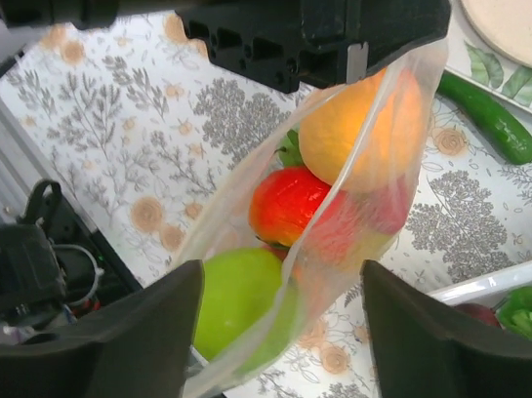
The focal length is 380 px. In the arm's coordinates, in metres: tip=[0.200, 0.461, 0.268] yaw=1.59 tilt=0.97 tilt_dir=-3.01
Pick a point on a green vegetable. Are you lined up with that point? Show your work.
Green vegetable: pixel (502, 129)
Where the gripper would land if lowered straight down: (324, 260)
Offset right in the image ≈ 0.167 m
Offset up in the image ≈ 0.123 m
Image right, in the arm's axes = (cos(yaw), sin(yaw)) = (cos(1.59), sin(1.59)) = (-0.019, 1.000)
Image up, in the arm's axes = (-sin(yaw), cos(yaw)) = (-1.000, -0.019)
Move = offset right × image right + offset up × image up = 0.167 × (-0.019, 1.000) + 0.123 × (-1.000, -0.019) = (-0.126, 0.165) m
New position = tip + move = (0.200, 0.461) + (-0.126, 0.165) = (0.074, 0.626) m
Length of the move = √((-0.126)² + 0.165²) = 0.208 m
Lined up (within 0.02 m)? 0.208 ≥ 0.02, so no
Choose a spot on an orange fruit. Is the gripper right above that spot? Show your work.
Orange fruit: pixel (328, 133)
Where the gripper would land if lowered straight down: (324, 260)
Offset right in the image ≈ 0.015 m
Offset up in the image ≈ 0.079 m
Image right, in the arm's axes = (cos(yaw), sin(yaw)) = (cos(1.59), sin(1.59)) = (-0.019, 1.000)
Image up, in the arm's axes = (-sin(yaw), cos(yaw)) = (-1.000, -0.019)
Move = offset right × image right + offset up × image up = 0.015 × (-0.019, 1.000) + 0.079 × (-1.000, -0.019) = (-0.079, 0.013) m
New position = tip + move = (0.200, 0.461) + (-0.079, 0.013) = (0.121, 0.474) m
Length of the move = √((-0.079)² + 0.013²) = 0.080 m
Lined up (within 0.02 m)? 0.080 ≥ 0.02, so no
